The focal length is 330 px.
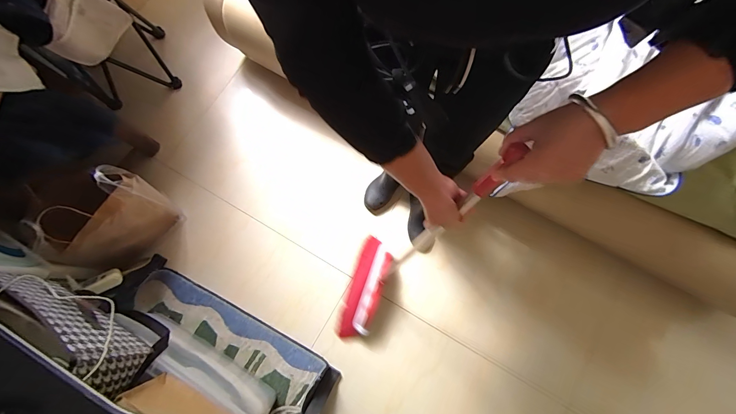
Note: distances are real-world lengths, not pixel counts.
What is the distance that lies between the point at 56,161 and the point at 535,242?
1474 mm

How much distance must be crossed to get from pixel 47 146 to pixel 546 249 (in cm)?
151.7

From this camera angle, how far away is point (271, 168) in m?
1.26

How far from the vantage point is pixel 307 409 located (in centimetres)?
94.2

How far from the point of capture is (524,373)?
1.07 m

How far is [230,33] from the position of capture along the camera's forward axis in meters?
1.05

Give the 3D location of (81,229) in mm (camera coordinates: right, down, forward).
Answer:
(-780, 62, 893)

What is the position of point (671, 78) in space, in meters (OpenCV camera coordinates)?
(0.258, -0.110, 0.279)

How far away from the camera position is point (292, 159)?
1.29 m

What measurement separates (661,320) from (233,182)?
1.48 meters

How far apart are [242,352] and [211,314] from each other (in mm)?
160

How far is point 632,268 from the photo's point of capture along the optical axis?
3.442 feet

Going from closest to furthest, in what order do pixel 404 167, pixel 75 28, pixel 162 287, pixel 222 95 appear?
1. pixel 404 167
2. pixel 75 28
3. pixel 162 287
4. pixel 222 95

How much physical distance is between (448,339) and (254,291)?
2.220 feet

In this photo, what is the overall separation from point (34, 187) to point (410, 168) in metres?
1.03

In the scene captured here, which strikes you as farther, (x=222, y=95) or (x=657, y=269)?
(x=222, y=95)

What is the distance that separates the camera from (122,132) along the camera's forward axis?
111.4 centimetres

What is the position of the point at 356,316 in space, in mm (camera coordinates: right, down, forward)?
(-37, 346, 1034)

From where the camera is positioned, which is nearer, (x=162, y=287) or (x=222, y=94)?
(x=162, y=287)

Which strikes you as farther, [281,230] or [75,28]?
[281,230]

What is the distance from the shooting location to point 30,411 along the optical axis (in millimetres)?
388

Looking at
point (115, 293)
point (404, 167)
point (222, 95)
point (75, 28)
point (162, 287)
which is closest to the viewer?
point (404, 167)

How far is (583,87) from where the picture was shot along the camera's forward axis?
70.9 cm
